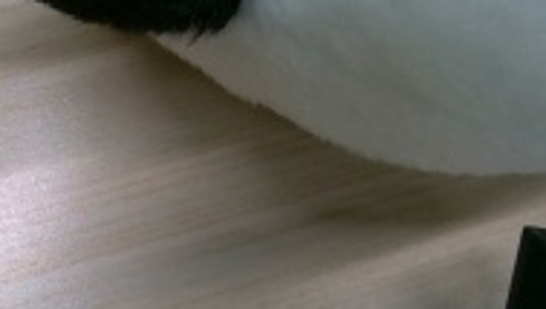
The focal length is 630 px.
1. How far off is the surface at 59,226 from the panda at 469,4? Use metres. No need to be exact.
0.07 meters.
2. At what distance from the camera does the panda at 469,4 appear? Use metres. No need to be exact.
0.06 meters.
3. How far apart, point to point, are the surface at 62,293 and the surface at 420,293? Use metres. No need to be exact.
0.06 meters.
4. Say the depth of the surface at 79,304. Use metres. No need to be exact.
0.10 meters.
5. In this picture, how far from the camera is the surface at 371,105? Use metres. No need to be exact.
0.07 meters.
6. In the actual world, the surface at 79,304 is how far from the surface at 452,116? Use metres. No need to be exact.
0.06 meters.
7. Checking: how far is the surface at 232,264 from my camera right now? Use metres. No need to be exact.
0.11 meters.
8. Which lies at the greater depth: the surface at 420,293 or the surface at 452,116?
The surface at 420,293.
